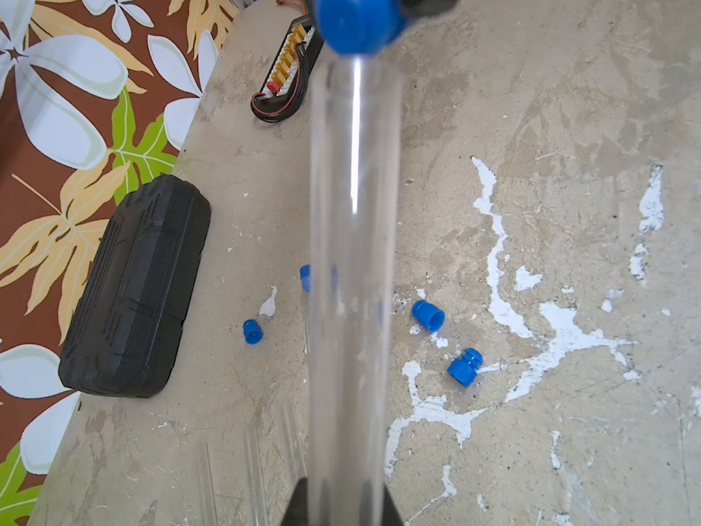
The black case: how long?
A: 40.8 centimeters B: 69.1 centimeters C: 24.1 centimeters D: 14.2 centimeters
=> C: 24.1 centimeters
